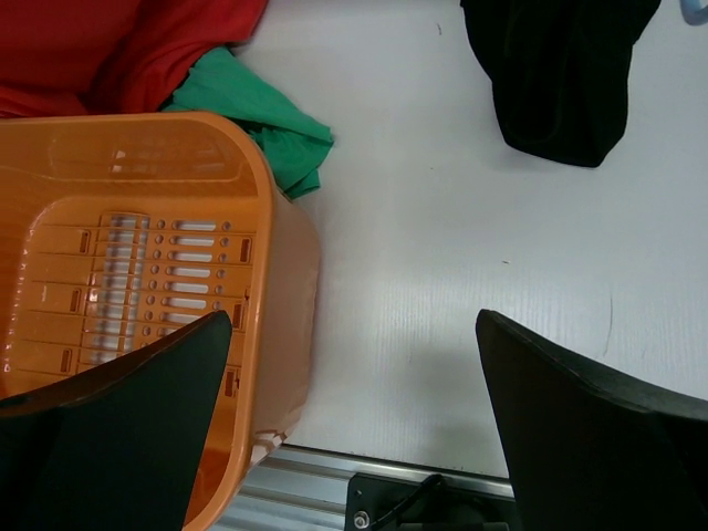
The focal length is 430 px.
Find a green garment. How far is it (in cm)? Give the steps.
Location: (219, 85)
Opposite edges: (189, 75), (318, 164)
Size in the image = sqrt((318 - 189)^2 + (164 - 75)^2) = 157 px
Actual size ≈ 15.8 cm
Distance = focal length * actual size / size in the image = 430 * 15.8 / 157 = 43.3 cm
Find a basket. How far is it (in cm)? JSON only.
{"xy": [146, 221], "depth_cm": 45.3}
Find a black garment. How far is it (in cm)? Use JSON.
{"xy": [554, 55], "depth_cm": 24.7}
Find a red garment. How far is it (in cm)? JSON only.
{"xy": [74, 55], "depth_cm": 37.7}
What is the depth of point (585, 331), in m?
0.360
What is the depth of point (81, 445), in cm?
7.1
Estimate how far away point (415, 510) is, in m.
0.363
